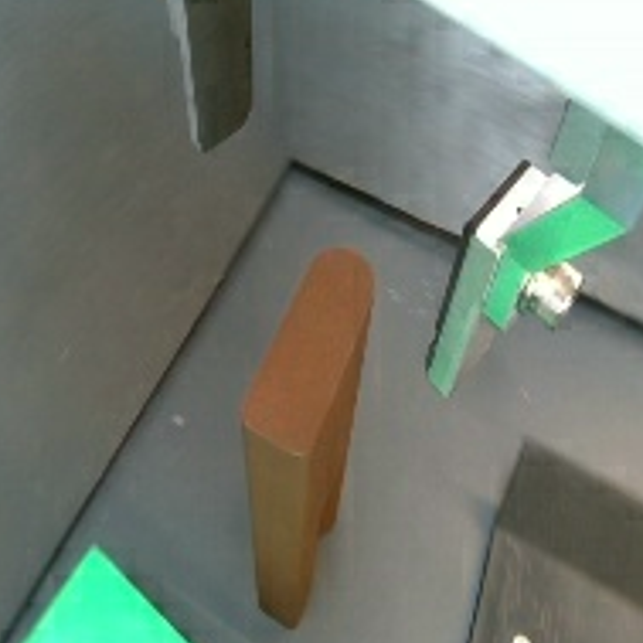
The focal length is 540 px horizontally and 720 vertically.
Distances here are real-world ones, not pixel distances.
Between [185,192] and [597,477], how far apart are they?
10.75 inches

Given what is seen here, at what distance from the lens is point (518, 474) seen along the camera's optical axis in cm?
29.1

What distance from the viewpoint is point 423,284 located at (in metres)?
0.384

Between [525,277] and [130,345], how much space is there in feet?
0.853

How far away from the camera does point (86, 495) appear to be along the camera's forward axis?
0.287 metres

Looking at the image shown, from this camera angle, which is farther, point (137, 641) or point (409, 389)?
point (409, 389)

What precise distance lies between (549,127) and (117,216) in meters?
0.289

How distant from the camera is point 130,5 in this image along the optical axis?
330 mm

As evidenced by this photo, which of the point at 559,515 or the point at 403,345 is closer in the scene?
the point at 559,515

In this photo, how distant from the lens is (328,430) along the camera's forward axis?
0.572 feet

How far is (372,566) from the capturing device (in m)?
0.290

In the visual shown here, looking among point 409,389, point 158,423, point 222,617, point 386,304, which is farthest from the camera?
point 386,304

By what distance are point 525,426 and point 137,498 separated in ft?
0.774

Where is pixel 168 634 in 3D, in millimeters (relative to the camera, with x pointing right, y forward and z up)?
(-65, 221, -100)

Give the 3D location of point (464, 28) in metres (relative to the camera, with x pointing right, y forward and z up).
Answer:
(0.101, 0.386, 0.156)

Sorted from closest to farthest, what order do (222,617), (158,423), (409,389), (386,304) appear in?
(222,617) < (158,423) < (409,389) < (386,304)

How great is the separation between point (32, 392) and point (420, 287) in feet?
0.828

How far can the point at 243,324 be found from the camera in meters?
0.359

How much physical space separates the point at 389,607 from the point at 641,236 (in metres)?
0.248

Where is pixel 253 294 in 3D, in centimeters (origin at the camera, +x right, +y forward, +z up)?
(-4.8, 37.1, 1.4)

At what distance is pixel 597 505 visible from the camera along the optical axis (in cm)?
28.2

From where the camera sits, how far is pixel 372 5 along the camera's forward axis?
40.0cm

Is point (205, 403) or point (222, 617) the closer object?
point (222, 617)
